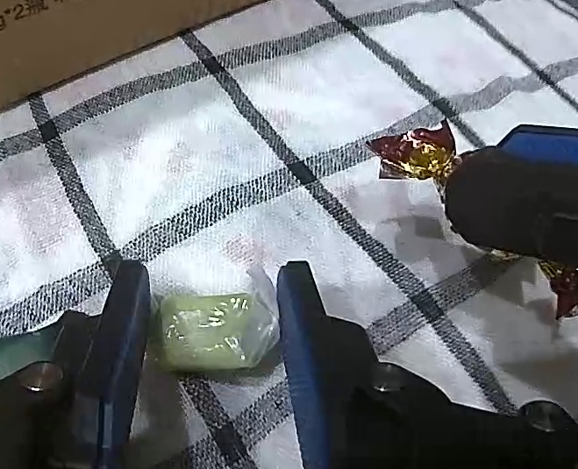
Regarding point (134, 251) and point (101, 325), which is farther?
point (134, 251)

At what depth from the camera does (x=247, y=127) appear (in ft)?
0.55

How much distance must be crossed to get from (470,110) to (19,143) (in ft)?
0.51

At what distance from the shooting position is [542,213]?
86 millimetres

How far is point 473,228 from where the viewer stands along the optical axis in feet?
0.33

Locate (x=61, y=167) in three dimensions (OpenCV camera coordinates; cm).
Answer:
(-6.8, -1.9, 15.1)

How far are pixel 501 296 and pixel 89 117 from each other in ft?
0.45

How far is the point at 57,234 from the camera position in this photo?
0.14 metres

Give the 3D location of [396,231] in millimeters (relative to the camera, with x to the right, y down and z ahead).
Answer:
(31, 0, 154)

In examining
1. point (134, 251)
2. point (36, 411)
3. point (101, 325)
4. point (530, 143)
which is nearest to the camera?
point (36, 411)

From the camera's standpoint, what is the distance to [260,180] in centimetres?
15.8

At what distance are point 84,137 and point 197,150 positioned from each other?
36mm

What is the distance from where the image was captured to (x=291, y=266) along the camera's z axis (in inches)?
4.83

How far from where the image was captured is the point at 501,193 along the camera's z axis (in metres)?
0.09

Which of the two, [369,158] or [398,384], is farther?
[369,158]

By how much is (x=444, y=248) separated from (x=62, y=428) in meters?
0.11

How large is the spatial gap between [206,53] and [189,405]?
0.12 meters

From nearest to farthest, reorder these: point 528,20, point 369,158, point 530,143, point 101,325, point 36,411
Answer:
point 36,411 < point 101,325 < point 530,143 < point 369,158 < point 528,20

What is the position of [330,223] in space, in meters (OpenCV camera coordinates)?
(0.012, -0.003, 0.153)

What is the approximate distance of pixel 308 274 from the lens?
120 millimetres

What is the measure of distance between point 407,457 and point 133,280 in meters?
0.07

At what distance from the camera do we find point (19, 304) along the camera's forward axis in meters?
0.13

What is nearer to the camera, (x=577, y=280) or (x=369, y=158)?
(x=577, y=280)
